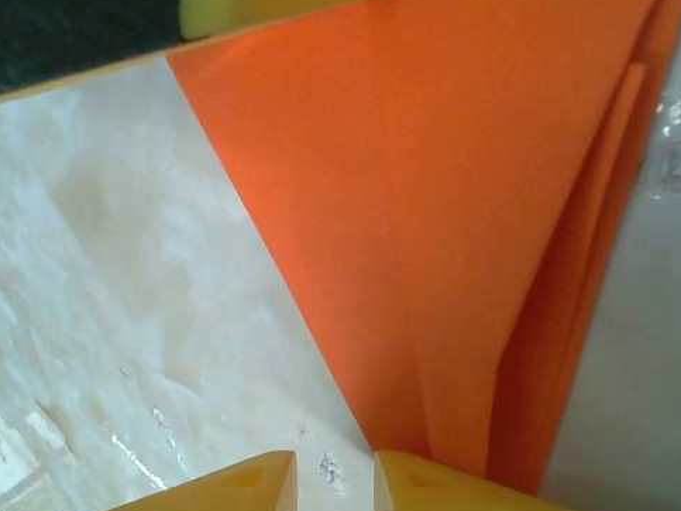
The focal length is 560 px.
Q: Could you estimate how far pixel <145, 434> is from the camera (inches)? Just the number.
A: 5.6
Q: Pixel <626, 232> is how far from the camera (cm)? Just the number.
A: 6.6
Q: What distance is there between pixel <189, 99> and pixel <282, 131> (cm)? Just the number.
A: 2.4
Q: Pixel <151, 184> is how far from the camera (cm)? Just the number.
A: 12.0
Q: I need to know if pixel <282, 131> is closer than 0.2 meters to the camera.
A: Yep
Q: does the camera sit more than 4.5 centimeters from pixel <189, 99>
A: Yep
